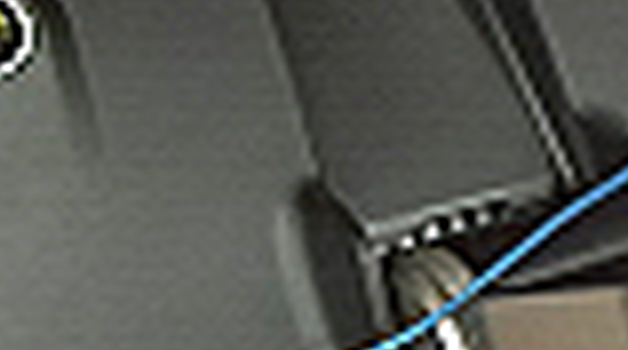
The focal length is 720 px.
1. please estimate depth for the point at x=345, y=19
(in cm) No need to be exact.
52 cm
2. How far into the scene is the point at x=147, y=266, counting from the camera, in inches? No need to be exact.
16 in
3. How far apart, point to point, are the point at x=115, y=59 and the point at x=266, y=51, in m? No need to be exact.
0.09 m
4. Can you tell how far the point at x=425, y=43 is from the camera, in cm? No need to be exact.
53 cm
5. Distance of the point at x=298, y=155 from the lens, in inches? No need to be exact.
17 in
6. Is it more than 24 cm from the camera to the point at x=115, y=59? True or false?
true
